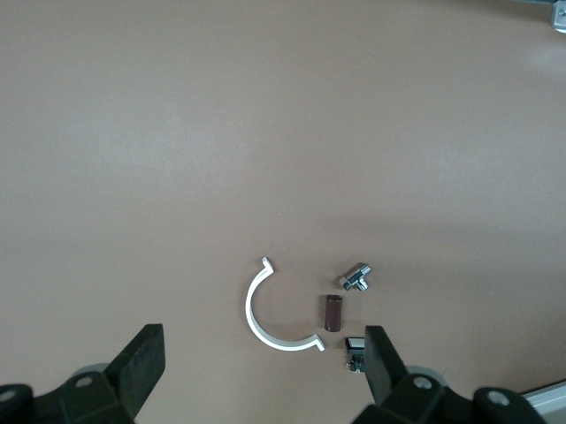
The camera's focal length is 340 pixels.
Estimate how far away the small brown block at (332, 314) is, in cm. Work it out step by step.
Real size ~ 6.7 cm
Opposite edges: (332, 331), (334, 295)
Size in the image = sqrt((334 - 332)**2 + (331 - 295)**2) = 36 px
Distance from the camera = focal length * real size / size in the image = 340 * 6.7 / 36 = 63.3 cm
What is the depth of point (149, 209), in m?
0.61
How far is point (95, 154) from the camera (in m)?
0.60
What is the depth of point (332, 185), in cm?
61.3
